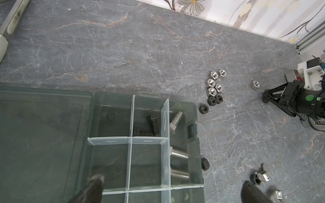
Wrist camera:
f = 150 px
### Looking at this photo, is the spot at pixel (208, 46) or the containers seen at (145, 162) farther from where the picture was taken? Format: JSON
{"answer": "spot at pixel (208, 46)"}

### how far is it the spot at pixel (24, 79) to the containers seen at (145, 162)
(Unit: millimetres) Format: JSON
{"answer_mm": 267}

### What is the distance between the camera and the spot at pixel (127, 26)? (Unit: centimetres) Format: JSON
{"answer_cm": 40.2}

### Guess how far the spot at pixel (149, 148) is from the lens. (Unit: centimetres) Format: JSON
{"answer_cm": 29.2}

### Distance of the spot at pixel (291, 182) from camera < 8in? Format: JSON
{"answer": false}

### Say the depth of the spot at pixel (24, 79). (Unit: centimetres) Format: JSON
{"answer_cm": 28.6}

